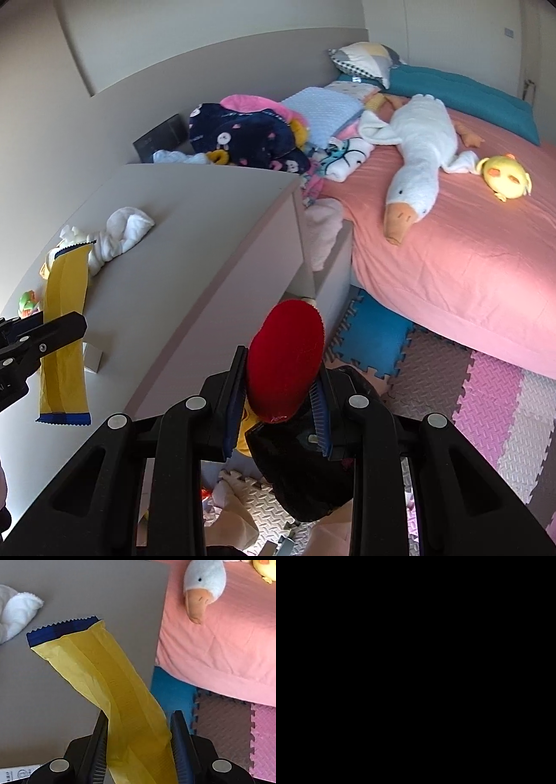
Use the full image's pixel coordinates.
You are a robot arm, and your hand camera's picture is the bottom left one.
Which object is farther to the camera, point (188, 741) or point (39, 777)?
point (188, 741)

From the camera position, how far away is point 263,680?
3.138 feet

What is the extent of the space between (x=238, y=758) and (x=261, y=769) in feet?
0.427

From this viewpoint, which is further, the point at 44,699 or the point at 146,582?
the point at 146,582

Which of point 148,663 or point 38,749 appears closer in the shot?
point 38,749

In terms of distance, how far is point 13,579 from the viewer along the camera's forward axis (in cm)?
30.7

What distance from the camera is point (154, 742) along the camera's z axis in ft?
0.356

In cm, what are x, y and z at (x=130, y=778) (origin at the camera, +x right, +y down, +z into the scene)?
(-0.4, 4.7, 10.3)

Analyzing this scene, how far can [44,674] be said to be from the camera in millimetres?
236

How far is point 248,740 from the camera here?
1.019m

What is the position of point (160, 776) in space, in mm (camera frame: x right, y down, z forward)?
(10, 46, 102)

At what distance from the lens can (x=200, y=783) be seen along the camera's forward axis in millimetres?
74

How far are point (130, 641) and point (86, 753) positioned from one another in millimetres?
198

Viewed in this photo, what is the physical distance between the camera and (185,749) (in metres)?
0.090

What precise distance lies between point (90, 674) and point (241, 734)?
42.57 inches

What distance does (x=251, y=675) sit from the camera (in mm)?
945

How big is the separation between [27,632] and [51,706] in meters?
0.099
